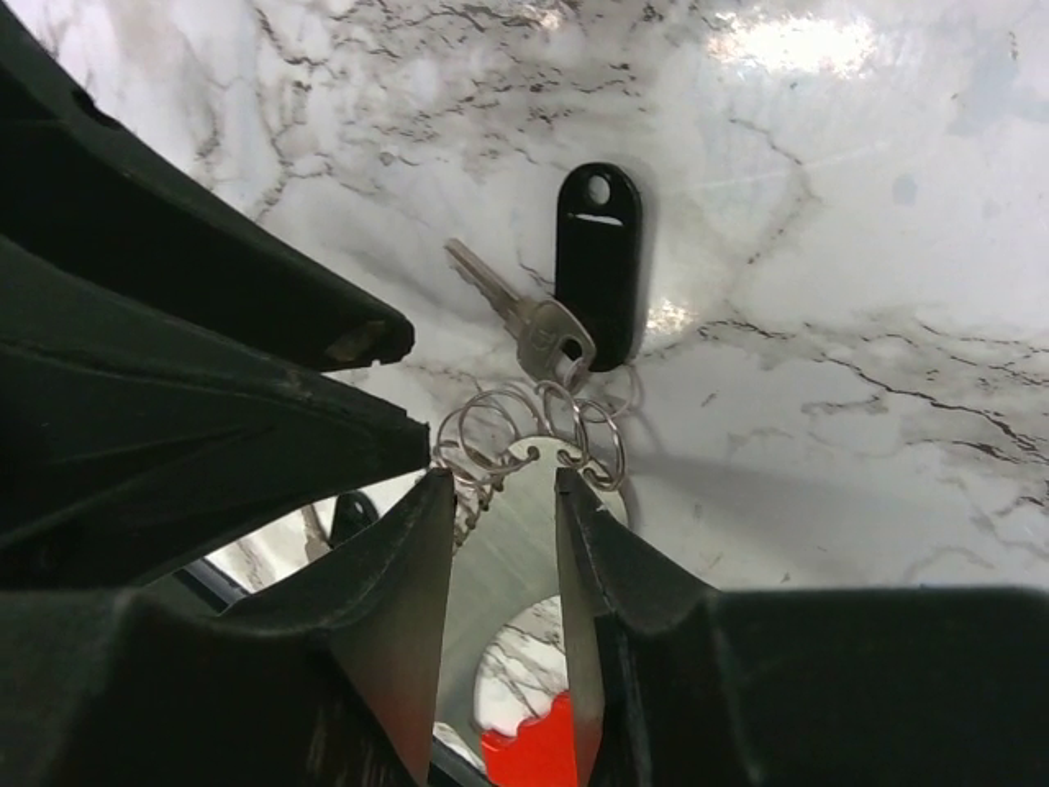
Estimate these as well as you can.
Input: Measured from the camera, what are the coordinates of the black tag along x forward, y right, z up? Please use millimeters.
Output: (144, 16, 44)
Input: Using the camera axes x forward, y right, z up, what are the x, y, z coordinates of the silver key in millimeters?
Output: (162, 4, 18)
